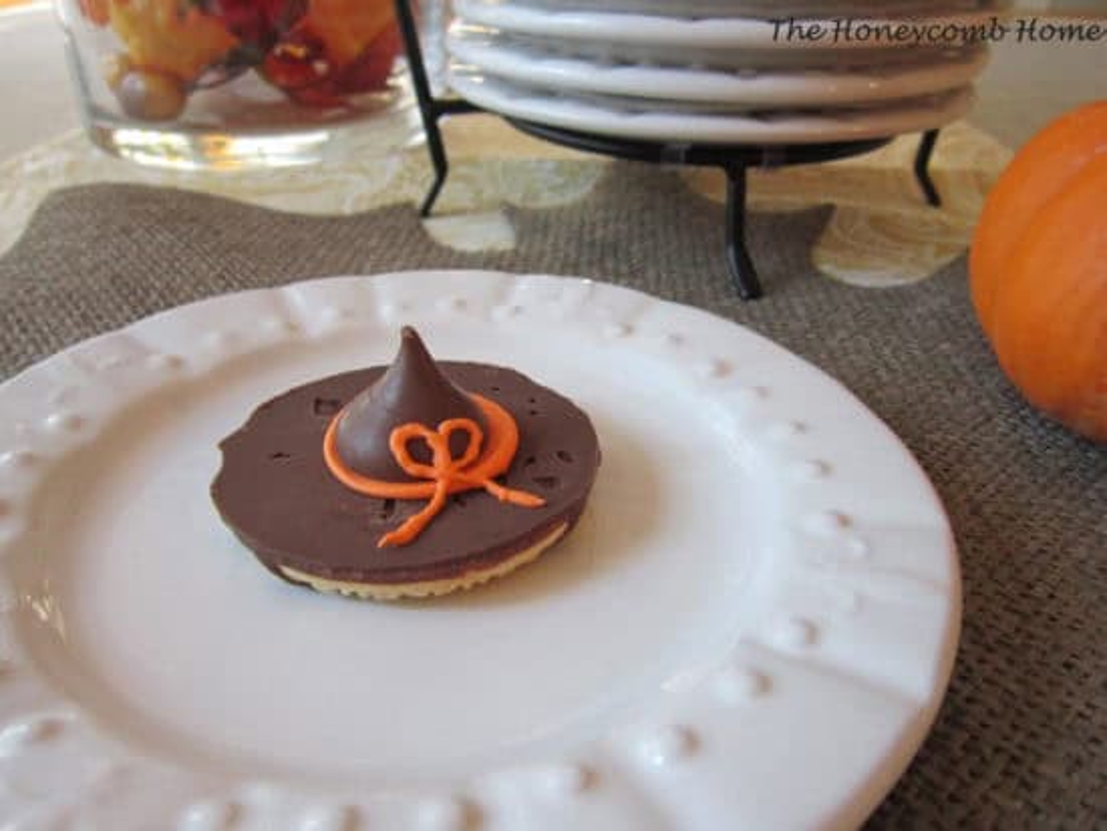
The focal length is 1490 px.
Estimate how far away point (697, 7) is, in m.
0.294
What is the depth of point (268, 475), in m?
0.228
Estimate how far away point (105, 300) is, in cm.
33.0
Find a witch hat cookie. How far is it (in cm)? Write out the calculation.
Pixel: (405, 477)
Edge pixels: (212, 493), (598, 457)
Span in the image = sqrt((598 - 212)^2 + (493 - 457)^2) = 388 px
Real span ≈ 5.8 cm
Depth = focal length * real span / span in the image = 1490 * 5.8 / 388 = 22.3 cm
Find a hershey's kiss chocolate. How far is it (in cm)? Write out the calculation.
Pixel: (399, 409)
Edge pixels: (345, 463), (443, 375)
Span in the image = sqrt((443 - 345)^2 + (463 - 375)^2) = 132 px
Real span ≈ 2.0 cm
Depth = focal length * real span / span in the image = 1490 * 2.0 / 132 = 22.6 cm
